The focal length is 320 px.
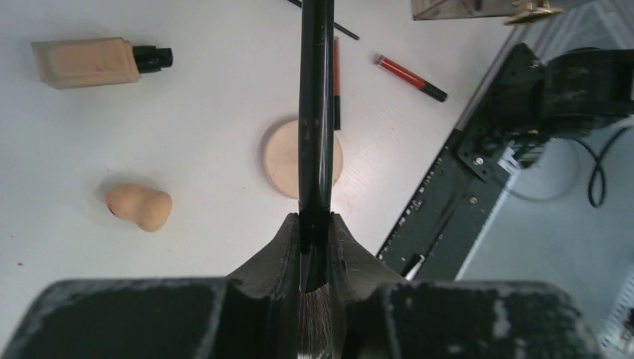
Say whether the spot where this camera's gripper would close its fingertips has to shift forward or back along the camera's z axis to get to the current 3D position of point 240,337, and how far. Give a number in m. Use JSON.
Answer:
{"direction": "back", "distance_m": 0.106}

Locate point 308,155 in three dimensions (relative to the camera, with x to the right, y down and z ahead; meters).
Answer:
(-0.004, -0.010, 0.130)

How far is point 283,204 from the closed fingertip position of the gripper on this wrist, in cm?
20.9

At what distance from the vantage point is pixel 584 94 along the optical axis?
312 mm

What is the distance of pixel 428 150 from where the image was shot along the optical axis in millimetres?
417

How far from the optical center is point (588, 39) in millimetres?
506

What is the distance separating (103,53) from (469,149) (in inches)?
16.41

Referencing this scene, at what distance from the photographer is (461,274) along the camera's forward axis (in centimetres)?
44.0

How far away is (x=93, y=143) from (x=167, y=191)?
0.08 m

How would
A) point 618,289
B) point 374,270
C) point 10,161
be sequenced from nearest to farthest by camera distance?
point 374,270 → point 10,161 → point 618,289

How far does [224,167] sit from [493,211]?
37.0 centimetres

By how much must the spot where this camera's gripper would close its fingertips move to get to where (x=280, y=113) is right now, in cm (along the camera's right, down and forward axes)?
(-4.0, -9.1, 19.9)

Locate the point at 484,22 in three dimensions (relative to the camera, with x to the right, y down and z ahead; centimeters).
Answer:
(22.9, -21.8, 43.8)

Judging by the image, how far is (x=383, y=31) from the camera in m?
0.39

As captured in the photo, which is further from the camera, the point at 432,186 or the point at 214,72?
the point at 432,186

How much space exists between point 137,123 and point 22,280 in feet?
0.55

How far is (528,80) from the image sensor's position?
18.00 inches

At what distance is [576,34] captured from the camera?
0.50m

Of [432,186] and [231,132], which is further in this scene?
[432,186]

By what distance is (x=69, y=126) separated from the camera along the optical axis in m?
0.28

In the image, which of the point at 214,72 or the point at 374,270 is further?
the point at 214,72

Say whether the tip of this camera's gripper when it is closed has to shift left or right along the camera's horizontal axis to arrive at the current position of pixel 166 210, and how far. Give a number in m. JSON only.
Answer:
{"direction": "left", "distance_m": 0.137}

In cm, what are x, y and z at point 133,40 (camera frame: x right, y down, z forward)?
(-17.4, -13.1, 29.8)

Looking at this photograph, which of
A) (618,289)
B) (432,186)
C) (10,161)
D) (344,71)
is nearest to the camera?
(10,161)

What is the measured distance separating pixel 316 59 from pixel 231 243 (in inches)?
10.34

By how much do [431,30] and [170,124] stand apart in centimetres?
33.5

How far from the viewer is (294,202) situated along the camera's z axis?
0.36 m
